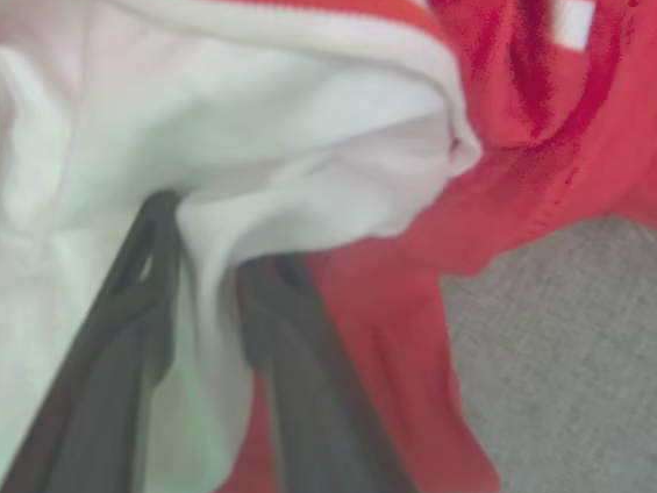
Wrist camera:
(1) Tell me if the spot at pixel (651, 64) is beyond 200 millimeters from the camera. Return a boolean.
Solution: False
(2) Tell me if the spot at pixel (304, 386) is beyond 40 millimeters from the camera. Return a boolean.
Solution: True
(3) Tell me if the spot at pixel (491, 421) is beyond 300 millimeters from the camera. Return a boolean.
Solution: False
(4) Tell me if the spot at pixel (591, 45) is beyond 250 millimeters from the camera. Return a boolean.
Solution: False
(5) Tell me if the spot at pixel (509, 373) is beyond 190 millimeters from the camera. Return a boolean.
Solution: False
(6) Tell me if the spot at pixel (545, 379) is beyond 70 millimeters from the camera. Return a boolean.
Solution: True
